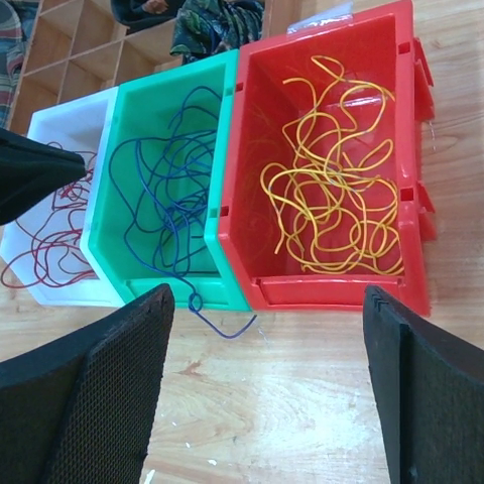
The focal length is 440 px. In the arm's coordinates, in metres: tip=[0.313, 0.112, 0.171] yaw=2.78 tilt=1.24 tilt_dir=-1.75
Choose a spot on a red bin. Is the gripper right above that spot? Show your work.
Red bin: pixel (371, 40)
Where the gripper would land: (391, 340)
Error right in the picture ~ 0.020 m (measured parallel to the ground, though from here the point appears left of the landing spot)
Error up in the picture ~ 0.176 m
Picture right, in the arm's axes = (cos(yaw), sin(yaw)) = (cos(2.78), sin(2.78)) = (-0.935, 0.354)
Picture up, in the arm's axes = (-sin(yaw), cos(yaw)) = (-0.354, -0.935)
Move = error right * picture right + error up * picture up = 0.020 * (-0.935, 0.354) + 0.176 * (-0.354, -0.935) = (-0.081, -0.157) m
New position = tip + move = (0.313, 0.112) + (-0.081, -0.157) = (0.232, -0.045) m
Distance to move = sqrt((-0.081)**2 + (-0.157)**2) = 0.177 m
Lined up (within 0.02 m)? 0.177 >= 0.02, so no
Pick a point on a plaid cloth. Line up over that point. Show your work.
Plaid cloth: pixel (217, 25)
Where the gripper would land: (391, 340)
Error right in the picture ~ -0.103 m
Error up in the picture ~ 0.245 m
Picture right, in the arm's axes = (cos(yaw), sin(yaw)) = (cos(2.78), sin(2.78)) = (-0.935, 0.354)
Picture up, in the arm's axes = (-sin(yaw), cos(yaw)) = (-0.354, -0.935)
Move = error right * picture right + error up * picture up = -0.103 * (-0.935, 0.354) + 0.245 * (-0.354, -0.935) = (0.010, -0.266) m
New position = tip + move = (0.313, 0.112) + (0.010, -0.266) = (0.323, -0.154) m
Distance to move = sqrt(0.010**2 + (-0.266)**2) = 0.266 m
Lined up before moving (within 0.02 m)? 0.266 >= 0.02, so no
